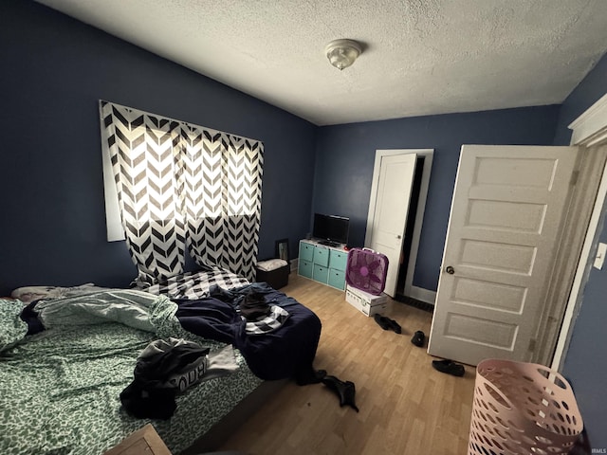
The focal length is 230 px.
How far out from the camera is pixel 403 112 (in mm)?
2926

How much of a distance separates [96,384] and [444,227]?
3417 mm

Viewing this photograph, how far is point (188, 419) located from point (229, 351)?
374 millimetres

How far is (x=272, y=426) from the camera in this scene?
144cm

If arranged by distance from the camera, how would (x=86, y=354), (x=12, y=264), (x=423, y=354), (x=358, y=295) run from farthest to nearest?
1. (x=358, y=295)
2. (x=423, y=354)
3. (x=12, y=264)
4. (x=86, y=354)

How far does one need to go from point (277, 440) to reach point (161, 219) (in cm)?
196

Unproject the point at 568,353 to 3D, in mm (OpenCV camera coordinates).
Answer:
(1473, 698, 1293)

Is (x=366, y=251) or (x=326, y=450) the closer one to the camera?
(x=326, y=450)

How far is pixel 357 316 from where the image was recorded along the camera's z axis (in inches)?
108

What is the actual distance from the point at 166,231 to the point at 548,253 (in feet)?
10.3

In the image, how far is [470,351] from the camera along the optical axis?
2.02 m

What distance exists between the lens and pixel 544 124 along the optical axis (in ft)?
7.84

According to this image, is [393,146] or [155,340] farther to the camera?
[393,146]

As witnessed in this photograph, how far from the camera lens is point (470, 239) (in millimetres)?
1896

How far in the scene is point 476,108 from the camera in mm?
2609

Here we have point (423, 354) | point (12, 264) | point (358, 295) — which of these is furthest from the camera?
point (358, 295)

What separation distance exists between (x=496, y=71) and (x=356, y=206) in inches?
85.0

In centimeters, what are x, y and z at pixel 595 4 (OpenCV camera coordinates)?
(142, -109, 113)

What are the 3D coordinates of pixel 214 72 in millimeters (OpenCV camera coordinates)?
(-852, -1490, 2236)

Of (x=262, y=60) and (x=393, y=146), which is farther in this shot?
(x=393, y=146)

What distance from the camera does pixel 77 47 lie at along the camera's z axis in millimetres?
1641

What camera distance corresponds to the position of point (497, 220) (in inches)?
71.7

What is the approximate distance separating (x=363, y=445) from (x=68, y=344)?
1.75 metres
